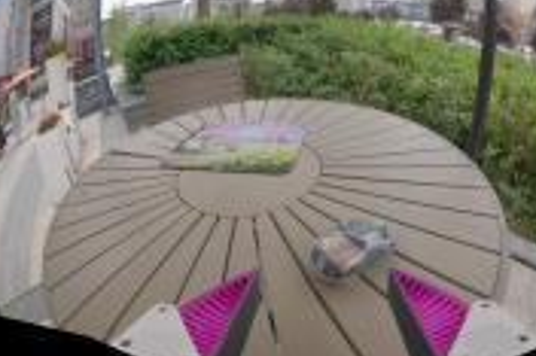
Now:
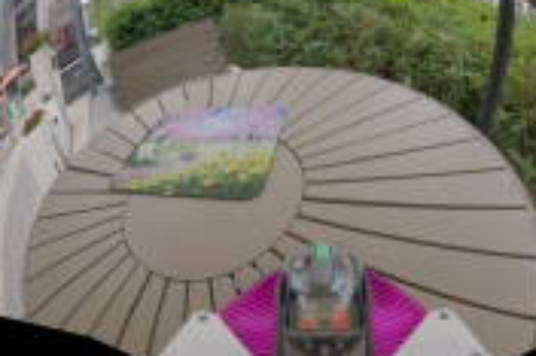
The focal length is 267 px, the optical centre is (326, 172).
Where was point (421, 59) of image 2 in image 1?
[420, 104]
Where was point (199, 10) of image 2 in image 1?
[216, 47]
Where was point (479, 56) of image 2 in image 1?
[472, 99]
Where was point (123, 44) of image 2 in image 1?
[141, 69]
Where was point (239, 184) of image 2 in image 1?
[274, 166]
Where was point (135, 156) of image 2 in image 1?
[183, 147]
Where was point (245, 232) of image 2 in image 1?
[280, 192]
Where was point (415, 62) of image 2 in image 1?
[414, 107]
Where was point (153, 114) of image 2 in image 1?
[194, 122]
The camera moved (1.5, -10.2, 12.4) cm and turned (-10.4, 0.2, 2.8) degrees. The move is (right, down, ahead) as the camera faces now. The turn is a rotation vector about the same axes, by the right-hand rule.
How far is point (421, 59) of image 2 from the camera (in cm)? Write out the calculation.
In image 1: (420, 104)
Lens distortion: too large to triangulate
Estimated depth ≈ 150.9 cm
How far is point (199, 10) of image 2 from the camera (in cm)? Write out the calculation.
In image 1: (216, 47)
Lens distortion: too large to triangulate
Estimated depth ≈ 273.6 cm
